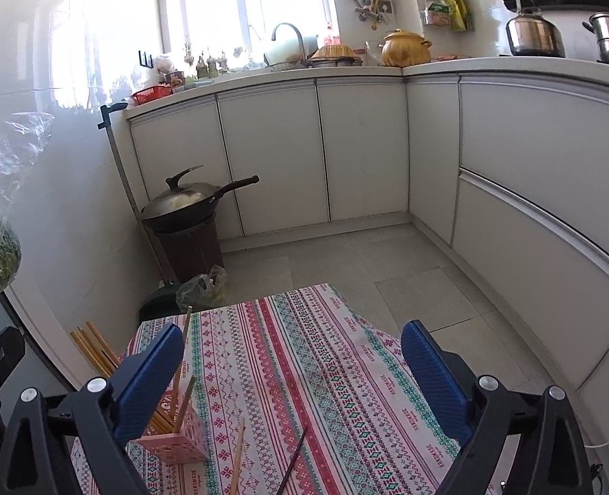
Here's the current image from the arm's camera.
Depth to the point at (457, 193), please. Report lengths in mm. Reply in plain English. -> The distance between the lens and the point at (457, 193) is 893 millimeters.
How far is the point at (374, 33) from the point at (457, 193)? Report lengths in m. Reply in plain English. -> Straight-line distance, the point at (374, 33) to the point at (457, 193): 1.21 meters.
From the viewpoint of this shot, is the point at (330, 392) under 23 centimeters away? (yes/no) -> no
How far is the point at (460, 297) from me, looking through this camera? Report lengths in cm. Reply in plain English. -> The camera sees the point at (460, 297) at a depth of 88 centimeters.
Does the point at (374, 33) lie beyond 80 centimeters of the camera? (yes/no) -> yes
